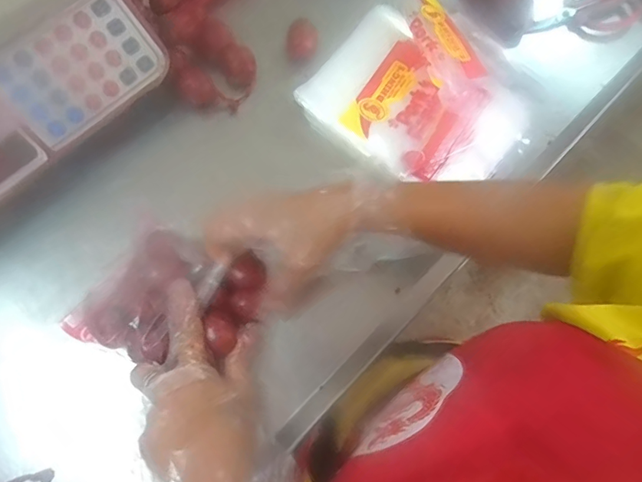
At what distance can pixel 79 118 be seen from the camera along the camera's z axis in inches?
16.40

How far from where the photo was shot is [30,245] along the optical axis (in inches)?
16.89

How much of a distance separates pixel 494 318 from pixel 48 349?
1.162 m

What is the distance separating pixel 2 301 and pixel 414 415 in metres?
0.372

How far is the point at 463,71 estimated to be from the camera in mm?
485

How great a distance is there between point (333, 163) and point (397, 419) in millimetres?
275

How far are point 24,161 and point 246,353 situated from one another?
249 mm

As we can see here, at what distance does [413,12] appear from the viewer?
0.492 metres

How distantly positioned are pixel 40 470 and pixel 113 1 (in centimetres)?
39.3

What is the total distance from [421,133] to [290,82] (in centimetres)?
14.7

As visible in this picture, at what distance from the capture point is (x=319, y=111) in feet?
1.528

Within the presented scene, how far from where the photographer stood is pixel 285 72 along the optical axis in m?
0.497

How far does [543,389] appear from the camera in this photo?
0.223 m

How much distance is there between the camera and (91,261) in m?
0.444

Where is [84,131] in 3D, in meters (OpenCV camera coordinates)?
(-0.209, -0.097, 0.421)

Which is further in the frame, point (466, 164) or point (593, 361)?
point (466, 164)

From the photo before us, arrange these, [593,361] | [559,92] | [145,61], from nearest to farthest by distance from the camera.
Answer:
[593,361]
[145,61]
[559,92]

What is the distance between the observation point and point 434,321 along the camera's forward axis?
1.309m

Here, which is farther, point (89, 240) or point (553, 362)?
point (89, 240)

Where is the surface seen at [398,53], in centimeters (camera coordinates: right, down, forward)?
(8.3, -20.0, 49.9)

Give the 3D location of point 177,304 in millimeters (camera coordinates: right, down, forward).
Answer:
(-111, 49, 370)

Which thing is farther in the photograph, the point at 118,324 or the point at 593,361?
the point at 118,324

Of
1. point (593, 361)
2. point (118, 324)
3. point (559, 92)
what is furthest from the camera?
point (559, 92)
